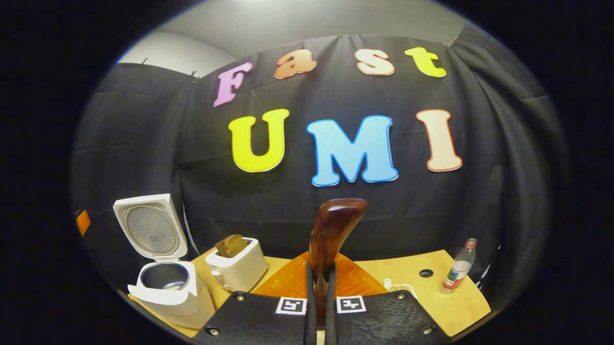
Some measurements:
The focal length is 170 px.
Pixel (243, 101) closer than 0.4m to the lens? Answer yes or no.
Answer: no
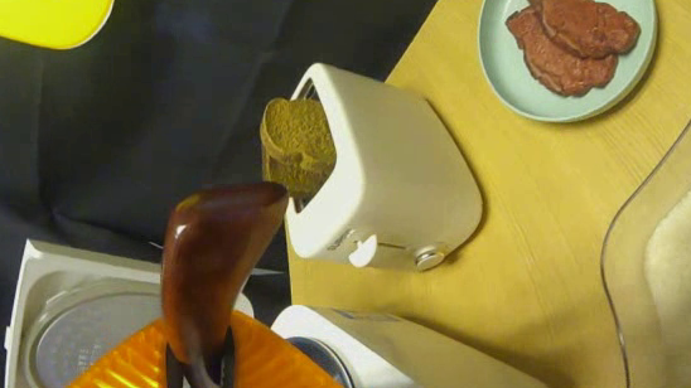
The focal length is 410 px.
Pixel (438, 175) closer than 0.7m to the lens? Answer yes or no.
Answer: yes
